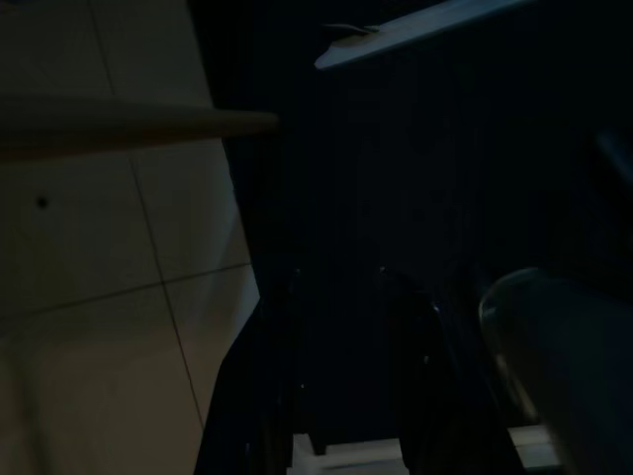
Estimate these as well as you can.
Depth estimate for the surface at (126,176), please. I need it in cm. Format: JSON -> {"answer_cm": 72.6}
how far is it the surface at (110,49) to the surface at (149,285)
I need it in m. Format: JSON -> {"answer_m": 0.419}
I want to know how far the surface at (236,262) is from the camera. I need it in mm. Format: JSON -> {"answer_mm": 681}
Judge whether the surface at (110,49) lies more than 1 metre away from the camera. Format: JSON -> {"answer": false}
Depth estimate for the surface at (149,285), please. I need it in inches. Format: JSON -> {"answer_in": 29.3}
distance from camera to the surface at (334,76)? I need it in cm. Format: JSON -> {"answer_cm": 58.6}
